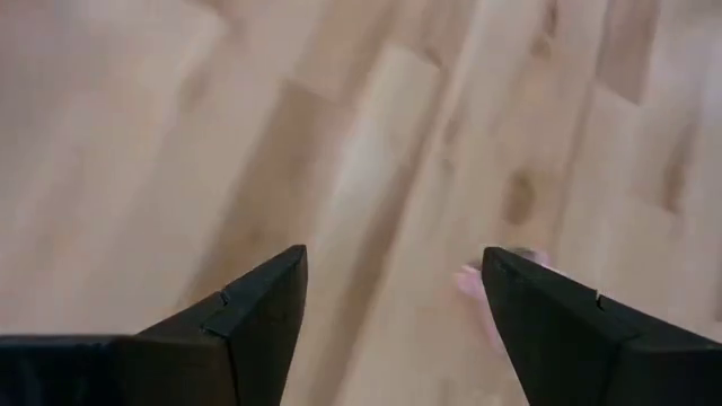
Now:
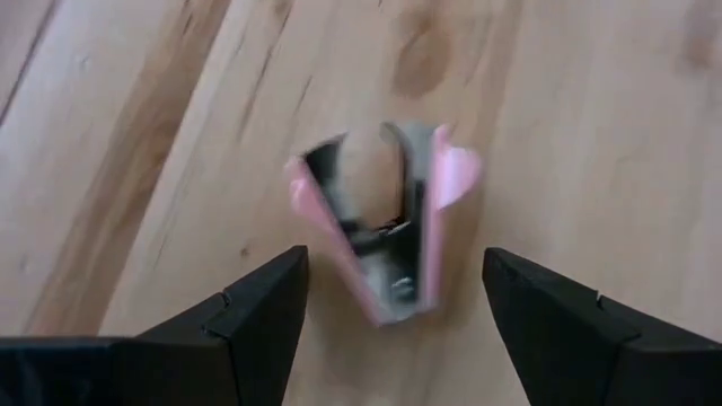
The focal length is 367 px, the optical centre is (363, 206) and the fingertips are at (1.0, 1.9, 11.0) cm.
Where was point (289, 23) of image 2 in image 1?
[454, 179]
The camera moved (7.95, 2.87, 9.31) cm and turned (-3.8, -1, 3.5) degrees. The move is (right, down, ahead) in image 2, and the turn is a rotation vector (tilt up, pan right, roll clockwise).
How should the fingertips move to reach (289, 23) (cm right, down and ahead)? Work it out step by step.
Match in image 1: (454, 179)
Lens distortion: small
Without the rotation = (454, 179) rotated by (3.8, 1, -3.5) degrees = (459, 148)
Parallax in x = 459 - 289 = 170 px
Pixels from centre = 459 - 363 = 96 px
Depth = (focal length * move right - pixels from centre * move ahead) / parallax = (367 * 7.95 - 96 * 9.31) / 170 = (2917.65 - 893.76) / 170 = 2023.89 / 170 = 11.9 cm
Right of the camera = (x - centre x) * depth / focal length = (289 - 363) * 11.9 / 367 = -2.4 cm
Down from the camera = (y - centre y) * depth / focal length = (23 - 206) * 11.9 / 367 = -5.9 cm
Offset = (right, down, depth) - fingertips = (-2.4, -5.9, 11.9) - (1.0, 1.9, 11.0) = (-3.4, -7.8, 0.9) cm
Between the fingers? no
